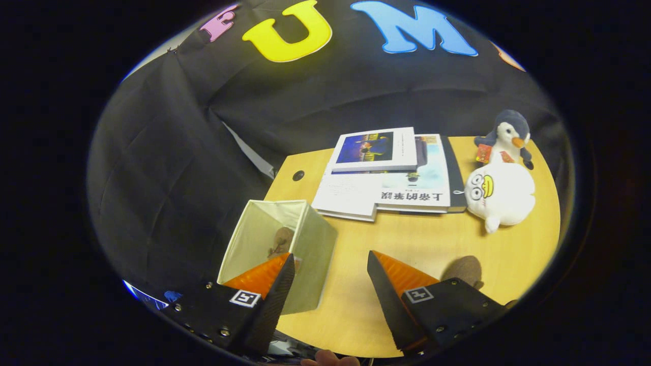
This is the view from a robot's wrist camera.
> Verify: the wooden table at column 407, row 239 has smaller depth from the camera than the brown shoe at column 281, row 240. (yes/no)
yes
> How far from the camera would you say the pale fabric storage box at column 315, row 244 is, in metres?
0.315 m
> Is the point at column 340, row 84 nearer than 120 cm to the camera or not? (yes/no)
yes
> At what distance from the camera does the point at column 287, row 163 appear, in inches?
31.1 in
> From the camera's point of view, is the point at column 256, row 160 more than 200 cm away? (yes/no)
no
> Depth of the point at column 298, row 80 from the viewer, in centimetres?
49.0 cm
